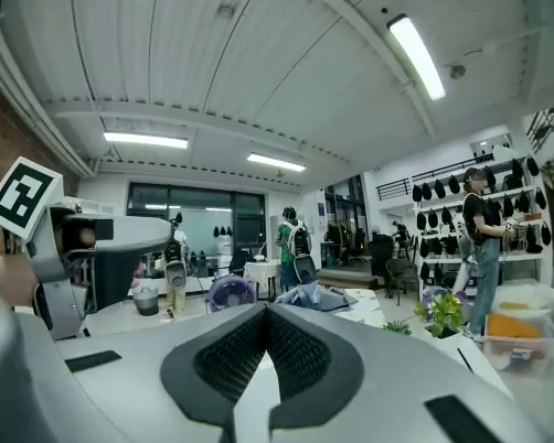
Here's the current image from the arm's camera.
- How far away does the spot at (x=235, y=177) sit from the point where this was shot? Reply in plain English.
- 14.1 feet from the camera.
- How far into the scene is the spot at (x=228, y=246), counting from the camera? Reply in plain English.
- I'd estimate 12.5 feet.
- Depth of the spot at (x=201, y=78) from the viewer? Reply in plain English.
- 4.8 feet, roughly.
- How much farther from the camera is the spot at (x=225, y=218) than the spot at (x=225, y=105)? Reply in plain English.
- Approximately 8.0 feet.
- Between the spot at (x=339, y=311) and the spot at (x=344, y=173), what's the distance? Reply in plain English.
- I get 12.9 feet.
- Does the spot at (x=339, y=311) appear closer to the camera than the spot at (x=344, y=173) in this picture?
- Yes.
- What distance separates the spot at (x=225, y=218) from the spot at (x=201, y=78)? Reply in plain English.
- Straight line: 11.0 feet.
